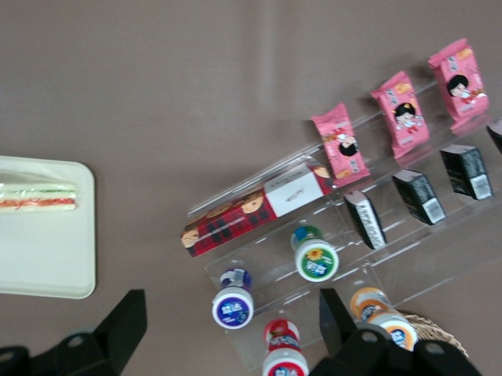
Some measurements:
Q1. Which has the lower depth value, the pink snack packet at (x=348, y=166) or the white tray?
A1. The pink snack packet

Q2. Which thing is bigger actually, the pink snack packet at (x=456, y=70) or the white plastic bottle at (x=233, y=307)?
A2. The pink snack packet

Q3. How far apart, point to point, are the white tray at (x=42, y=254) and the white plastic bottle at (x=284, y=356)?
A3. 50.0 centimeters

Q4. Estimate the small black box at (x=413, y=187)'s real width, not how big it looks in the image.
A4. 4.3 centimeters

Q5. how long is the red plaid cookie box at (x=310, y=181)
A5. 23.9 centimeters

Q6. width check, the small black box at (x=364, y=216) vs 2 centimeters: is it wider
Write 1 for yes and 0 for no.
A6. 1

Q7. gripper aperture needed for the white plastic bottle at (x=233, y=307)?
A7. 5.1 centimeters

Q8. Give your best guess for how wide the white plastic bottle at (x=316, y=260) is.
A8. 5.3 centimeters

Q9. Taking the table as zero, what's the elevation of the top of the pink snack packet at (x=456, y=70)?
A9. 6.9 centimeters

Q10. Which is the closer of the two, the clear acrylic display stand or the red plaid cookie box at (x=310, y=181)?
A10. The red plaid cookie box

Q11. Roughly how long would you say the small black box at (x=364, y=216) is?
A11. 8.5 centimeters

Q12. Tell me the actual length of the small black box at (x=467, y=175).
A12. 7.6 centimeters

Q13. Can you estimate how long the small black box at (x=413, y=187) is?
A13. 8.2 centimeters

